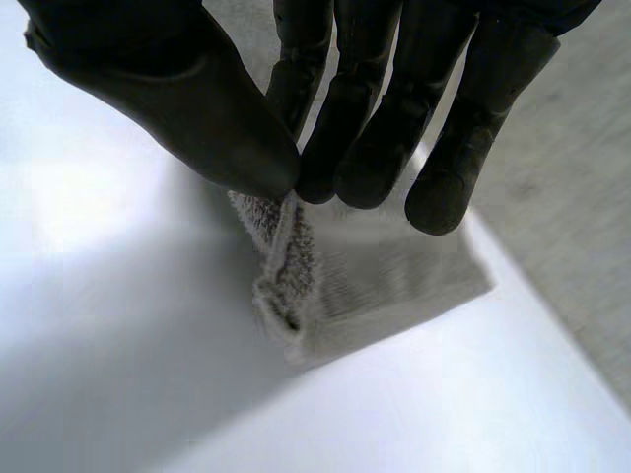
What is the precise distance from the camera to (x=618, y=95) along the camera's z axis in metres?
0.46

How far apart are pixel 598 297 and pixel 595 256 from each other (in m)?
0.05

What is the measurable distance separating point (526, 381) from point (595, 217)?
0.24 m

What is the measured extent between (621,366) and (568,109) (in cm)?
32.7

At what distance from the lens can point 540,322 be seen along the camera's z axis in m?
0.48

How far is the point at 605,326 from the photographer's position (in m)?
0.48

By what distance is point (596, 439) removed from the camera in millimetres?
398

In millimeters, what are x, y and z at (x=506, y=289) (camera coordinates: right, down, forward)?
(236, 68, 469)

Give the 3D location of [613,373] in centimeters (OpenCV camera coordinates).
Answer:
(37.7, 17.6, 48.1)

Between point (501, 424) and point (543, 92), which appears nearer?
point (501, 424)

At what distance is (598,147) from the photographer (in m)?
0.47

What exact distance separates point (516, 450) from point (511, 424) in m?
0.02

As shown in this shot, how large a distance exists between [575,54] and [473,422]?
45.8 cm

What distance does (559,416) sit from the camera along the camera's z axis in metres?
0.38

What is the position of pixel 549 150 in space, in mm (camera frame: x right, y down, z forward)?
(312, -109, 506)

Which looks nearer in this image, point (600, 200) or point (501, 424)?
point (501, 424)

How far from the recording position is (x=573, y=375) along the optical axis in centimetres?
44.8

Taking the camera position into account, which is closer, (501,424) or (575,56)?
(501,424)

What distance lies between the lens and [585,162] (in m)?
0.48

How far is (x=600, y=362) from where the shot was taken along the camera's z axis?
0.49 meters

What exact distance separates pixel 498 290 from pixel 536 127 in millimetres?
230
